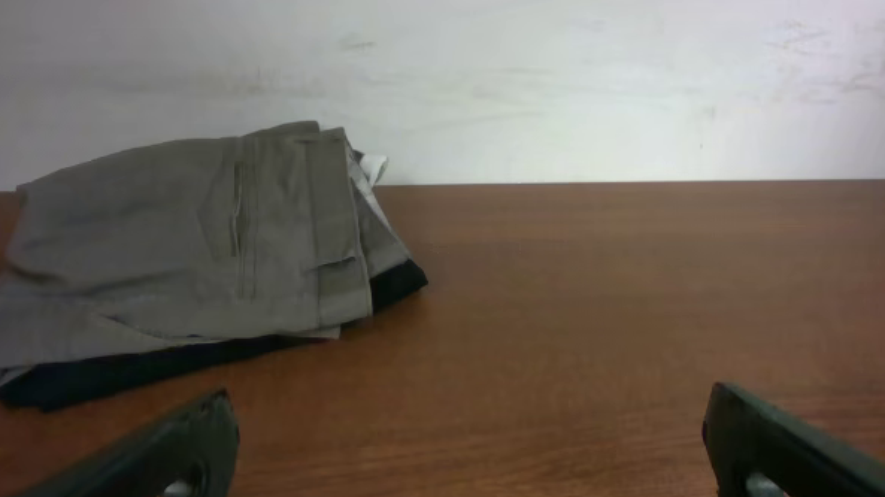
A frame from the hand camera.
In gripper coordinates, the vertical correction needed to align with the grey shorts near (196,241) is 0.09 m down.
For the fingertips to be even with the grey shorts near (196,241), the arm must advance 0.26 m.
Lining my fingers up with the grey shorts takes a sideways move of 0.21 m left.
